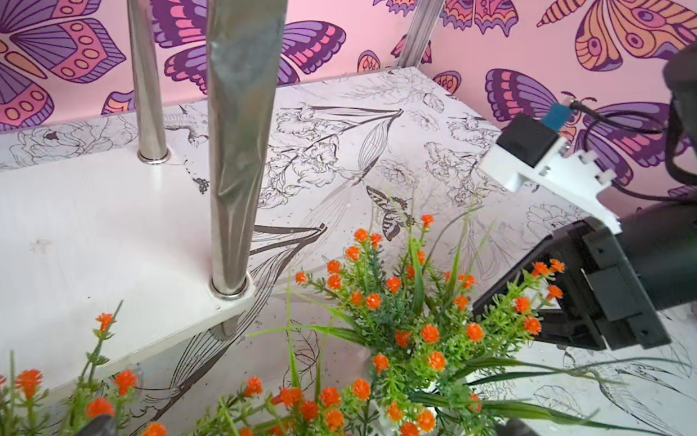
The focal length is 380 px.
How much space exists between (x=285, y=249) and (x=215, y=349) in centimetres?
12.8

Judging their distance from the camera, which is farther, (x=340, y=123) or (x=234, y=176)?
(x=340, y=123)

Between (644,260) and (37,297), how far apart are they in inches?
15.09

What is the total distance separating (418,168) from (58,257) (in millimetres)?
466

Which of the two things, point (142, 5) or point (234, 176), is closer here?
point (234, 176)

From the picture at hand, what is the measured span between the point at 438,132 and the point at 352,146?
0.184 metres

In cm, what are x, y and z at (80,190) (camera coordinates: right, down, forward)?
(-23.1, -2.2, 30.3)

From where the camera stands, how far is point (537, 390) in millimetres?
384

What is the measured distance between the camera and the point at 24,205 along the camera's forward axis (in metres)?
0.278

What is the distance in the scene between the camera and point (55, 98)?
1.467 ft

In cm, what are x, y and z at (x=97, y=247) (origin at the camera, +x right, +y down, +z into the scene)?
(-19.4, 2.1, 27.2)

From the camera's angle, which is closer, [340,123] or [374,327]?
[374,327]

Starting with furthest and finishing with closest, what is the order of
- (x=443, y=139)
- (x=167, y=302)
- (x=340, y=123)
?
(x=443, y=139) > (x=340, y=123) > (x=167, y=302)

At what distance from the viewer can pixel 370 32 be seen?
737 millimetres

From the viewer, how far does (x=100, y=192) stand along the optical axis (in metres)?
0.307

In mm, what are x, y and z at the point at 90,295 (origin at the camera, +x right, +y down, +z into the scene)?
(-181, 51, 247)

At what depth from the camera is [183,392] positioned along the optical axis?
0.933ft

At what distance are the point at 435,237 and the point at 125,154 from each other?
364 millimetres

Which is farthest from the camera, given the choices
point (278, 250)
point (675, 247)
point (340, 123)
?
point (340, 123)

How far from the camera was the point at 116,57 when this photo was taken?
46.7 centimetres

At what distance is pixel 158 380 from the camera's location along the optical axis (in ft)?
0.934

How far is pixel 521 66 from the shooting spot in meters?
0.713

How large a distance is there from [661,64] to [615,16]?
91mm
